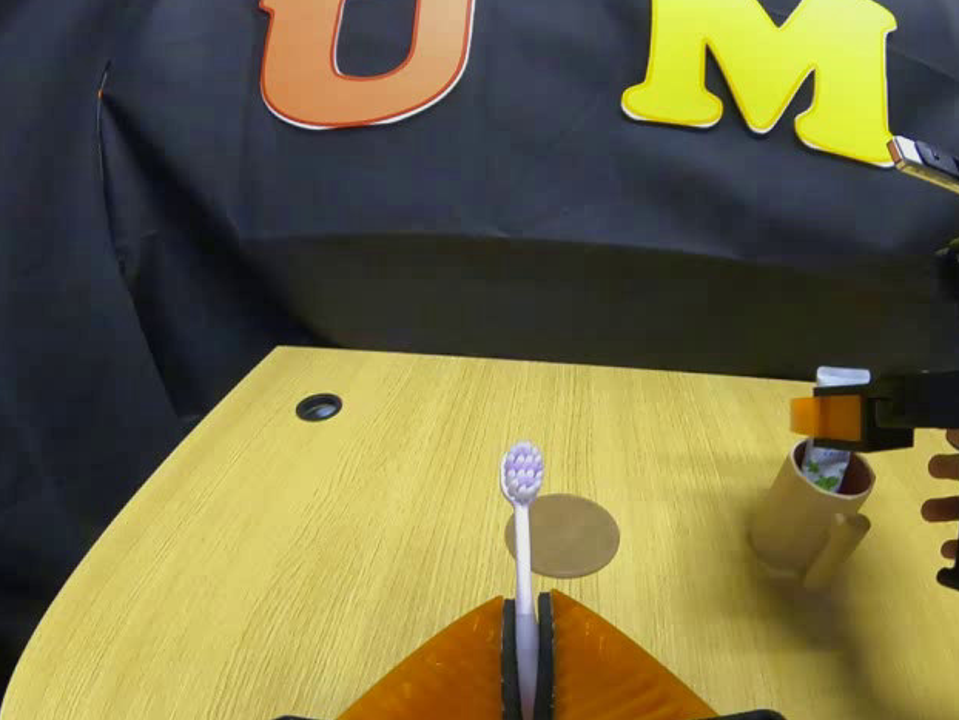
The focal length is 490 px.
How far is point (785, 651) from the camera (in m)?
0.27
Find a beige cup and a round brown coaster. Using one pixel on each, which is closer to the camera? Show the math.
Beige cup: pixel (805, 526), depth ≈ 30.8 cm
Round brown coaster: pixel (572, 526), depth ≈ 37.5 cm
Depths: 30.8 < 37.5
Closer to the camera: beige cup
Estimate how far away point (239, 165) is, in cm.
45.8
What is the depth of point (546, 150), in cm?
47.9
